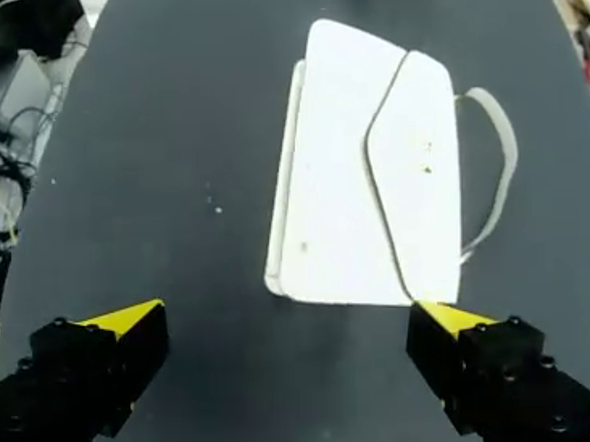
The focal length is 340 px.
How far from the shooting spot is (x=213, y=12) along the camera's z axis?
0.282 m

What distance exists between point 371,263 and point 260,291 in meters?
0.086

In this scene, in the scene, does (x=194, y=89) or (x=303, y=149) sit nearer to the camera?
(x=303, y=149)

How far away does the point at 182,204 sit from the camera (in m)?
0.246

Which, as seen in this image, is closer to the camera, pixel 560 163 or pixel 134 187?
pixel 134 187

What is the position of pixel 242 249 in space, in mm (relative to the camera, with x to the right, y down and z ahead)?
(-38, 21, 248)

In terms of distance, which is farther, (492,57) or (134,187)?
(492,57)

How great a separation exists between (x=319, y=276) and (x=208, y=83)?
0.186m

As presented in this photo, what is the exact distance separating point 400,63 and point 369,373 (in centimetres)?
24.4

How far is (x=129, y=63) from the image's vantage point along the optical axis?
25.8 cm

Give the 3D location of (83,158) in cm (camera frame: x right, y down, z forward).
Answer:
(-17.3, -4.6, 23.7)

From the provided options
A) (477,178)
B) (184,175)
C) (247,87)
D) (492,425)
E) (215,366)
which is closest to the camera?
(492,425)

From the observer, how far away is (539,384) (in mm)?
54

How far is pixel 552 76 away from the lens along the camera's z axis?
14.28 inches

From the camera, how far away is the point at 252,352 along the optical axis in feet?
0.774

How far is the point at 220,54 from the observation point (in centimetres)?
27.4

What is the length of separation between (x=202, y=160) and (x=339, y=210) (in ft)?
0.383

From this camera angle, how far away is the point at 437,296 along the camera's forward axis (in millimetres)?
212

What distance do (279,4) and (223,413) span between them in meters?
0.374

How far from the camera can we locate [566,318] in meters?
0.293

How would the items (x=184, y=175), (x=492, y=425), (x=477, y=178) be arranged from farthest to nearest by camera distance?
(x=477, y=178), (x=184, y=175), (x=492, y=425)

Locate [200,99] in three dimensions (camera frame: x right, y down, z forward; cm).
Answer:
(-7.9, -10.0, 26.3)

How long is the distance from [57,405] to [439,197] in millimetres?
236
